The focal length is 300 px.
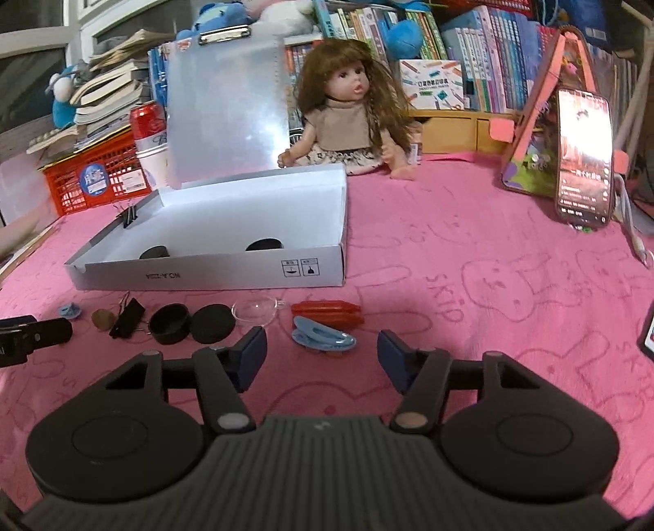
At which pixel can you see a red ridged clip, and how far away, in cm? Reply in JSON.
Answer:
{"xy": [327, 312], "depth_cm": 19.5}

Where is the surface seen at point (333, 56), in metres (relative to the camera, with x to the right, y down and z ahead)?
(0.015, -0.292, 0.366)

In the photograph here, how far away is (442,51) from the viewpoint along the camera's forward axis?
0.467 m

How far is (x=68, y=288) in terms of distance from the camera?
0.885 feet

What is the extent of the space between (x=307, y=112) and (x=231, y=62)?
18.6cm

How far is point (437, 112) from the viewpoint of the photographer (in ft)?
1.561

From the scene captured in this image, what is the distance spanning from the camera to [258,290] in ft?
0.768

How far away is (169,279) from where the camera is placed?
23.6cm

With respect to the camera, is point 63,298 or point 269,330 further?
point 63,298

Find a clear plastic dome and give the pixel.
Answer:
(253,312)

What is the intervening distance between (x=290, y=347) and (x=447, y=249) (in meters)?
0.165

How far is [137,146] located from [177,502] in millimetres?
575

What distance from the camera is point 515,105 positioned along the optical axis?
47.7cm

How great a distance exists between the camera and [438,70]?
444 mm

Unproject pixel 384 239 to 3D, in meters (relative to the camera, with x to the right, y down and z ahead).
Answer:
(0.058, -0.020, 0.287)

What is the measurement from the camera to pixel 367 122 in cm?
43.1

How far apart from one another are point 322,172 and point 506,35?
49.5 centimetres

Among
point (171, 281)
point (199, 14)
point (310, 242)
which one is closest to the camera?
point (171, 281)

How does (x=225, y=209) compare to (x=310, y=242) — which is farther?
(x=225, y=209)
